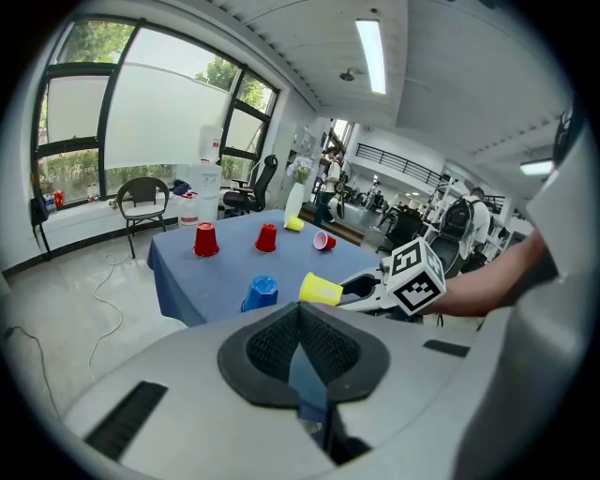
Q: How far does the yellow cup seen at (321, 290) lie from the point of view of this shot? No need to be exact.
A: 267 mm.
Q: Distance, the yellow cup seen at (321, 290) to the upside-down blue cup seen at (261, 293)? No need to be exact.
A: 118 mm.
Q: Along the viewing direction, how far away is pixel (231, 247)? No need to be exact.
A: 424 mm.
